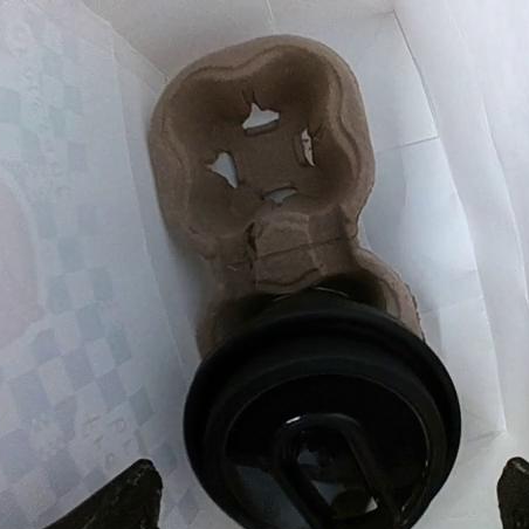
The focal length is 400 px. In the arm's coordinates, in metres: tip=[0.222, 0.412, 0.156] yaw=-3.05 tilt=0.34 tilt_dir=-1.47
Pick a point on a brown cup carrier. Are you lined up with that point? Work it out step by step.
Brown cup carrier: at (273, 228)
Spot straight below the gripper: (330, 463)
Offset right in the image ≈ -0.025 m
Offset up in the image ≈ 0.072 m
Image right, in the arm's axes = (cos(yaw), sin(yaw)) = (cos(-3.05), sin(-3.05)) = (-0.996, -0.091)
Image up, in the arm's axes = (-sin(yaw), cos(yaw)) = (0.091, -0.996)
Move = offset right × image right + offset up × image up = -0.025 × (-0.996, -0.091) + 0.072 × (0.091, -0.996) = (0.031, -0.069) m
Goal = tip + move = (0.222, 0.412) + (0.031, -0.069) = (0.253, 0.343) m
Length of the move = √(0.031² + (-0.069)²) = 0.076 m
Lined up (within 0.02 m)? 0.076 ≥ 0.02, so no
